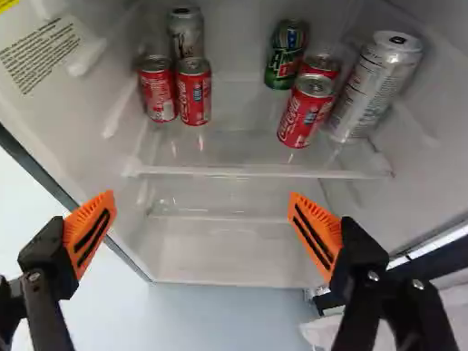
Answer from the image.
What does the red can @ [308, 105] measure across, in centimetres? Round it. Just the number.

5

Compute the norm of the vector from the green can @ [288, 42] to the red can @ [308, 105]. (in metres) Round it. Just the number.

0.17

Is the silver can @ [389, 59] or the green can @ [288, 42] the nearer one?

silver can

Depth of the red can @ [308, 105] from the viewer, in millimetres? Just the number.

285

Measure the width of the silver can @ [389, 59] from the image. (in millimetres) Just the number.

65

